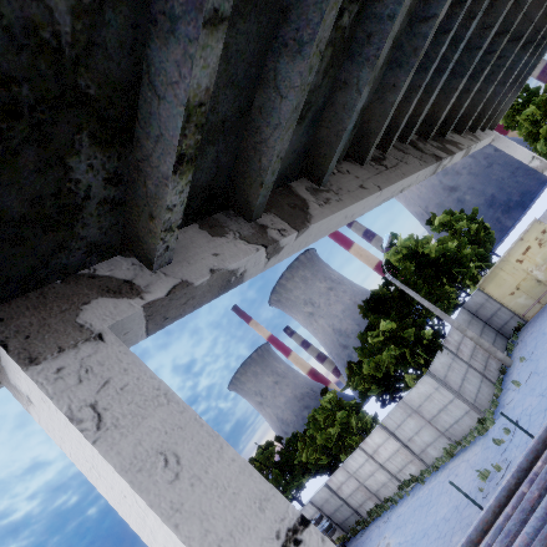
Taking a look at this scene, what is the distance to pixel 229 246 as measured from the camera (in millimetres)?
2851

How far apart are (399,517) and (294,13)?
25865mm

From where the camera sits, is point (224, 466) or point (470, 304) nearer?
point (224, 466)

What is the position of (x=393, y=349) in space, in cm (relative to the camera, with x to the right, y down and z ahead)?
(755, 475, 2429)

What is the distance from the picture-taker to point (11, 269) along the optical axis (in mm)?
1964

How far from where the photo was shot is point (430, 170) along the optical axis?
21.1 ft

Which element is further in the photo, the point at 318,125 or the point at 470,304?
the point at 470,304

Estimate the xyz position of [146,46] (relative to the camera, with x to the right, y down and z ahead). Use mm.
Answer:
(-549, -997, 1821)

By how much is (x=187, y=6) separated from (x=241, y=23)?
68 centimetres

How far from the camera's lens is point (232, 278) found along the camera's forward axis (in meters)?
2.85

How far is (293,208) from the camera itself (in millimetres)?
3584

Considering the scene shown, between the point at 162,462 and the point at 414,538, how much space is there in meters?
21.4

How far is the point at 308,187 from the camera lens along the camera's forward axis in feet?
13.2

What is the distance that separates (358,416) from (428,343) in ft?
27.9

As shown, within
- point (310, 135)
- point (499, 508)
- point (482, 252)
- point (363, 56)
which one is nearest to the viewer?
point (363, 56)

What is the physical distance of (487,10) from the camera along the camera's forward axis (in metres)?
6.24

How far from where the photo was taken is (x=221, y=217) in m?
3.09

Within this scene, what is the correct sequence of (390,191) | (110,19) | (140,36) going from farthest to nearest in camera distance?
(390,191) > (140,36) > (110,19)

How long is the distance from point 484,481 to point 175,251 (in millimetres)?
17775

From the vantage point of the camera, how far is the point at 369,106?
4760 millimetres

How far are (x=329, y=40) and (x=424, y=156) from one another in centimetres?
403

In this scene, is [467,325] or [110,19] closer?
[110,19]

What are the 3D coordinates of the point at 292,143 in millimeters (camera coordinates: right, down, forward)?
(185, -1182, 3648)
